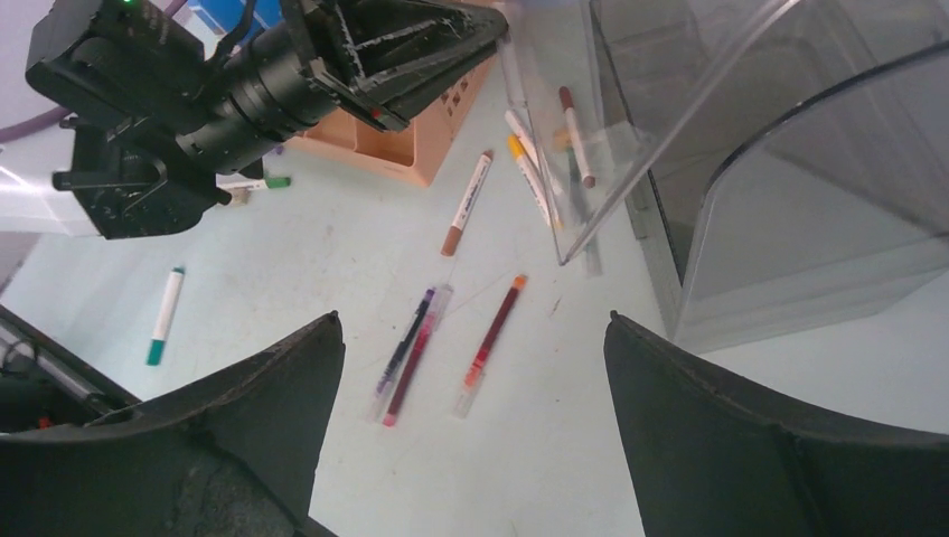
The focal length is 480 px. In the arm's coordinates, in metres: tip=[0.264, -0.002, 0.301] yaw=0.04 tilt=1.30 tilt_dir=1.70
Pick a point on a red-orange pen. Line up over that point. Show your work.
Red-orange pen: pixel (476, 371)
Spot straight below the gripper: (578, 416)
Error right in the image ≈ -0.090 m
Error up in the image ≈ 0.042 m
Image right, in the arm's axes = (cos(yaw), sin(yaw)) = (cos(0.04), sin(0.04)) = (0.999, 0.040)
Image up, in the arm's axes = (-sin(yaw), cos(yaw)) = (-0.040, 0.999)
Move = error right * image right + error up * image up = -0.090 * (0.999, 0.040) + 0.042 * (-0.040, 0.999) = (-0.092, 0.038) m
Goal = tip + move = (0.264, -0.002) + (-0.092, 0.038) = (0.172, 0.036) m
Distance to move = sqrt((-0.092)^2 + 0.038^2) = 0.100 m
Lined up before the move (within 0.02 m)? 0.100 >= 0.02, so no
